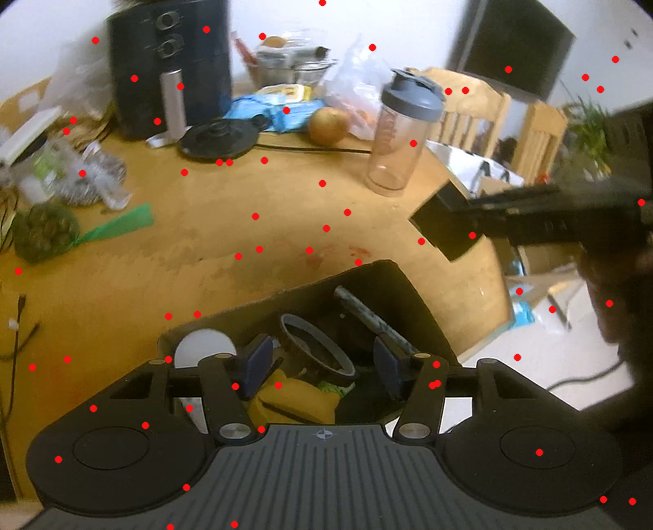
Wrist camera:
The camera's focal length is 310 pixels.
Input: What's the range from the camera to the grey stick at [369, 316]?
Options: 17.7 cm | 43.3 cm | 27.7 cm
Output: 27.7 cm
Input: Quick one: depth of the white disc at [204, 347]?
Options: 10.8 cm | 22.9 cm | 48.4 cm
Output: 22.9 cm
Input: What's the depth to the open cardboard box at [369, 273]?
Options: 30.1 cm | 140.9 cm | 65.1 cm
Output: 30.1 cm
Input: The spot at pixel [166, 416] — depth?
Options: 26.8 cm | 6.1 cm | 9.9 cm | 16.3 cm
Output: 6.1 cm
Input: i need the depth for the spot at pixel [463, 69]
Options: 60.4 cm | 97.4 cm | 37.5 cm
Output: 97.4 cm
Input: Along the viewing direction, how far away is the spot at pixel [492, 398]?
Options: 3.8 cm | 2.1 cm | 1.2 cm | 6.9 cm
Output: 6.9 cm
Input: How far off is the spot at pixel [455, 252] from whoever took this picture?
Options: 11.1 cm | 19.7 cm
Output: 19.7 cm
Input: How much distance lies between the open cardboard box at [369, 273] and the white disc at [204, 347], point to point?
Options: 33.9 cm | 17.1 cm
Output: 17.1 cm
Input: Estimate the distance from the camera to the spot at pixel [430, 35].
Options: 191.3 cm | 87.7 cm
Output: 87.7 cm
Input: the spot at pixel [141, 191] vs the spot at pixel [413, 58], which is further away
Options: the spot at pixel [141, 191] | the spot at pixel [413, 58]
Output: the spot at pixel [413, 58]
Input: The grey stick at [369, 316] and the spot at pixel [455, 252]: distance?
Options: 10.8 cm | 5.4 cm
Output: 10.8 cm
